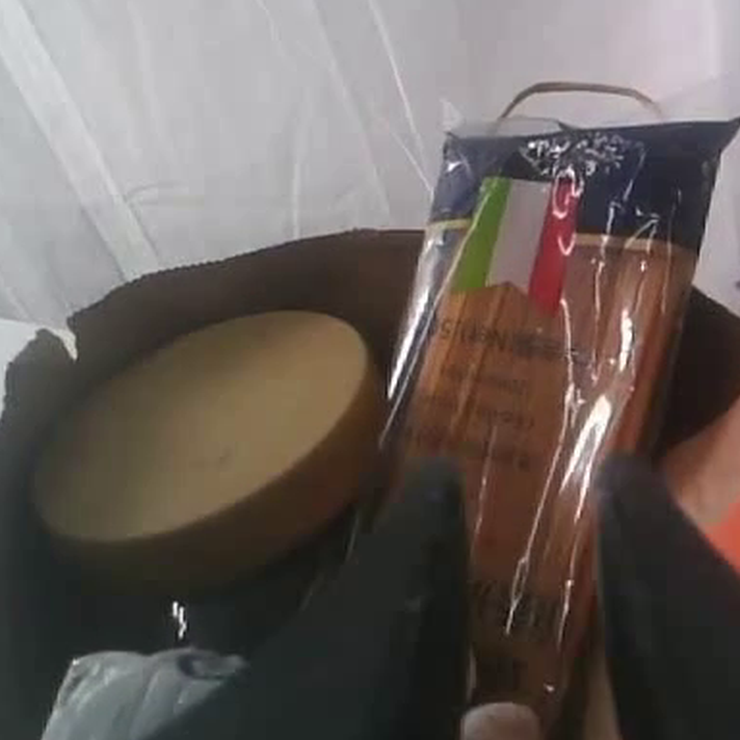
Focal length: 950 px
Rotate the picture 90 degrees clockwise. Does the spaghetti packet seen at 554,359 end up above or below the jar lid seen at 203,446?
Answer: Below.
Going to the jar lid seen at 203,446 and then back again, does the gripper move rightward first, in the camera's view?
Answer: No.
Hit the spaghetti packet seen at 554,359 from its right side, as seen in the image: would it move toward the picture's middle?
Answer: Yes.
